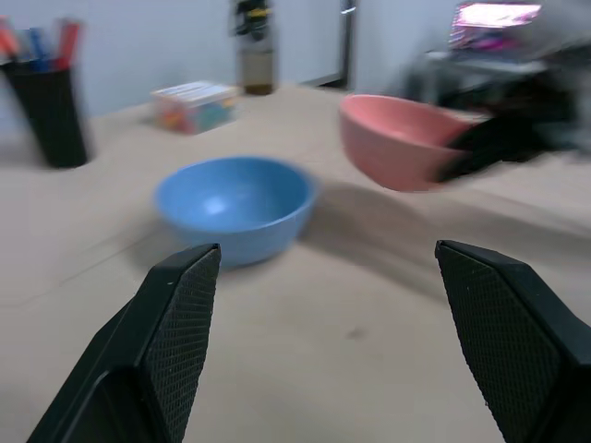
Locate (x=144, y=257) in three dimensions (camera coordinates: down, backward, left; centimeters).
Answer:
(3.1, -32.4, 13.4)

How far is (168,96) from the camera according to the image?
1.969ft

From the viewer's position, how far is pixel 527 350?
0.210 ft

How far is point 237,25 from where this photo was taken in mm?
730

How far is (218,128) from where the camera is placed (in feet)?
2.043

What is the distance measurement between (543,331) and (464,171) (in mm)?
250

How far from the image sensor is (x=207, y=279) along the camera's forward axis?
91 mm

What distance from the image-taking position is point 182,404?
0.232 ft

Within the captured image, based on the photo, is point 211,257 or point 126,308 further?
point 211,257

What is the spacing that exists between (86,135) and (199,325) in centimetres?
50.6

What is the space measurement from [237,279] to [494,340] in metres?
0.241

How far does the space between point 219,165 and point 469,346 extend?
323 mm

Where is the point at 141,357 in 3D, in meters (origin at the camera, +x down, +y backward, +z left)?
(0.021, -0.057, 0.024)

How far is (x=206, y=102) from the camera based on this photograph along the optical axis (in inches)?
23.51

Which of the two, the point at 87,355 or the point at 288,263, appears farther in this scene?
the point at 288,263

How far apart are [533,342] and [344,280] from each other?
23.6 cm

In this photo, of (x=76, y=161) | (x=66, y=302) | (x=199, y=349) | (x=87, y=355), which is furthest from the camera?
(x=76, y=161)

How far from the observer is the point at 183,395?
7.1 centimetres

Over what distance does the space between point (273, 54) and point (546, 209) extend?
61.4 centimetres

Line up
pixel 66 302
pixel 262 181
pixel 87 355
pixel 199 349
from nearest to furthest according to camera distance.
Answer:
pixel 87 355
pixel 199 349
pixel 66 302
pixel 262 181

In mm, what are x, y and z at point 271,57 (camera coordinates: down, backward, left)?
(-357, -780, 51)

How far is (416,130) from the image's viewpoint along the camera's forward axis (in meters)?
0.390

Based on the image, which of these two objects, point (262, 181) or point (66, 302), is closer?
point (66, 302)
